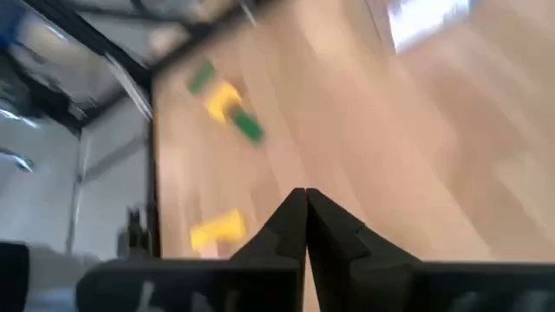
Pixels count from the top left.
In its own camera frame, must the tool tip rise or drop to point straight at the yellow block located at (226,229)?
Down, in the camera frame.
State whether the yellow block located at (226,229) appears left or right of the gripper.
Left, I think.
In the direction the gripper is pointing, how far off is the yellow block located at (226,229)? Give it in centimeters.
Around 24.2 centimeters forward.
